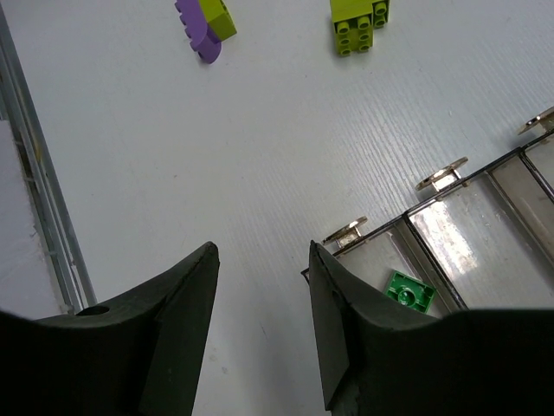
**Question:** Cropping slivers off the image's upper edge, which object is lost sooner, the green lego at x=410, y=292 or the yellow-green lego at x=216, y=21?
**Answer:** the yellow-green lego

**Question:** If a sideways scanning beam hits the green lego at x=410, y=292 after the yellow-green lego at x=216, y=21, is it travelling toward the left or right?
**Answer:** right

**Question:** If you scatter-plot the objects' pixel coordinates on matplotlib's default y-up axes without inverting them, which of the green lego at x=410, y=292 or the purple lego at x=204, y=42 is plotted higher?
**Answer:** the green lego

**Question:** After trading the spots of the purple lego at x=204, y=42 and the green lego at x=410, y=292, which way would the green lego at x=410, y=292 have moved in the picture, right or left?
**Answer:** left

